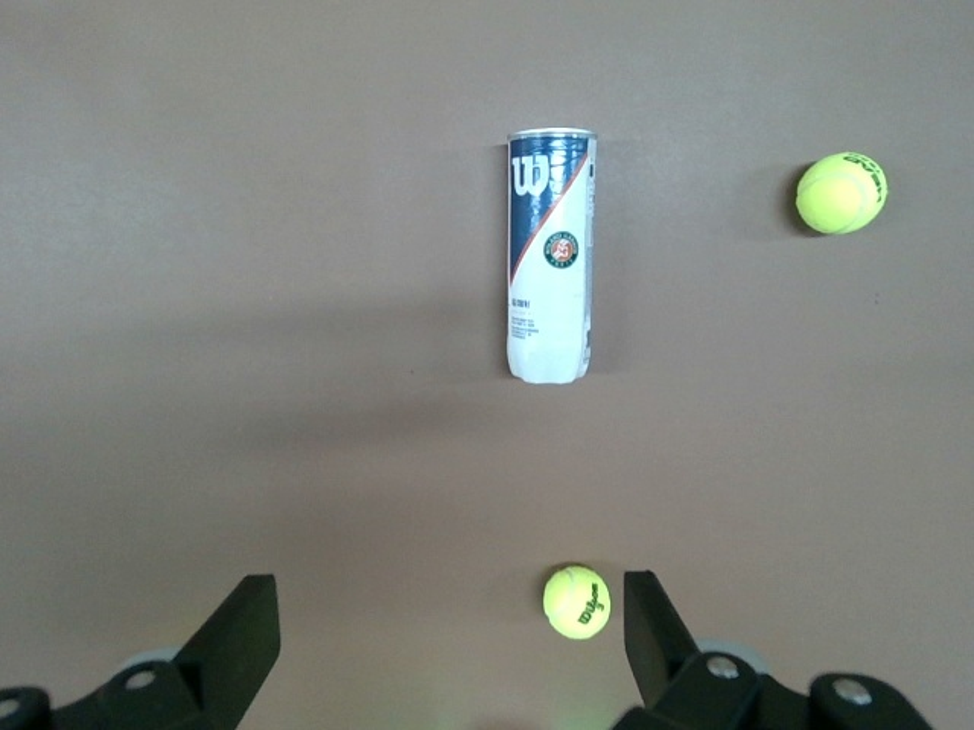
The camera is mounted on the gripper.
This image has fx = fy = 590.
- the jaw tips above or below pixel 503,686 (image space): above
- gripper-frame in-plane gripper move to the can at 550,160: right by 2 inches, up by 7 inches
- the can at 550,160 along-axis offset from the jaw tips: 13 inches
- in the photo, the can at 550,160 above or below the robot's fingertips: above
